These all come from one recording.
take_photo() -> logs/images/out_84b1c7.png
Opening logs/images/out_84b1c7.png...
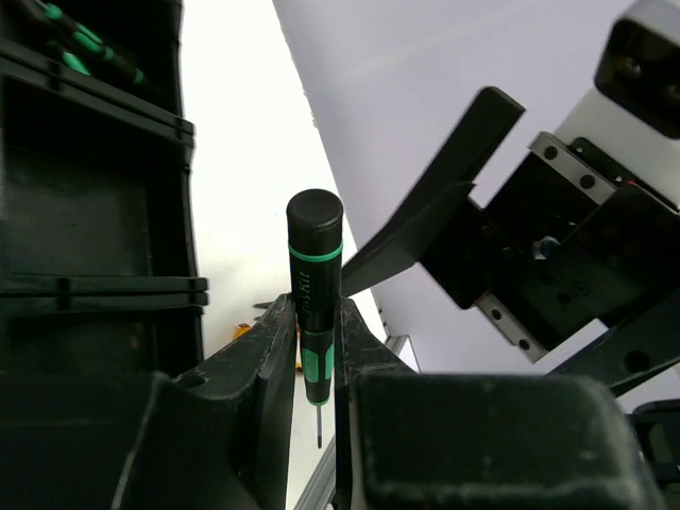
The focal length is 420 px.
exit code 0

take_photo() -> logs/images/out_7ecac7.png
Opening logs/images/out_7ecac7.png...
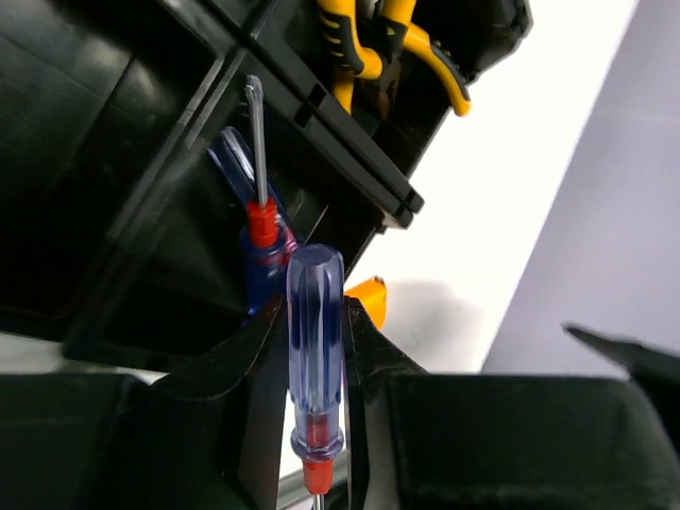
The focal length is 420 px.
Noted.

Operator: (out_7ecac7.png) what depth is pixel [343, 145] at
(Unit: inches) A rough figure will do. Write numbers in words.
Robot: seven inches
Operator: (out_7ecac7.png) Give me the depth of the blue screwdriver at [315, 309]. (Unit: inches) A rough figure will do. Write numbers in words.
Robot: five inches
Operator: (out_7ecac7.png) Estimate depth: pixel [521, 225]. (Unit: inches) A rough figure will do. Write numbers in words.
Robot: twenty-one inches
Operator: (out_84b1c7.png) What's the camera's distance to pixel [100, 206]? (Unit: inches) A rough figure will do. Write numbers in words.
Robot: thirteen inches
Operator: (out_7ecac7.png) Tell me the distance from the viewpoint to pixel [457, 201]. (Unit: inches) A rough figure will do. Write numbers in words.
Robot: sixteen inches
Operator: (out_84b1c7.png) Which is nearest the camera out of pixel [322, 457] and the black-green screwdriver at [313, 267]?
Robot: the black-green screwdriver at [313, 267]
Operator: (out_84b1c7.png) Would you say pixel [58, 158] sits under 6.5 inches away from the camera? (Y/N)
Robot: N
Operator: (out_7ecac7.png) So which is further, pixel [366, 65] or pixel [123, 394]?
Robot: pixel [366, 65]
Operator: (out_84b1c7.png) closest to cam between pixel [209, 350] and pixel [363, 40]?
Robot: pixel [209, 350]
